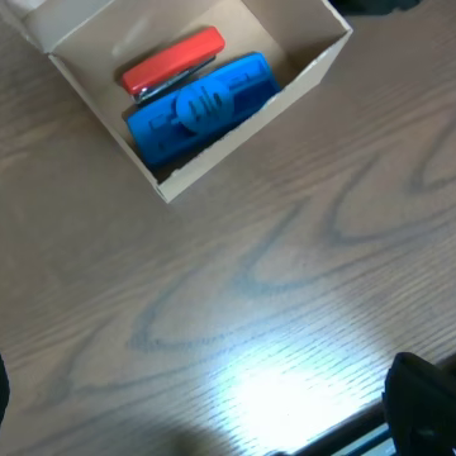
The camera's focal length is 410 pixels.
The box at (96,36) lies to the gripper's left.
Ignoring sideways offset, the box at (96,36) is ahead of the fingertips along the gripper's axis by 310 mm.
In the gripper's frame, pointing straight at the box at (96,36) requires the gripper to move up.
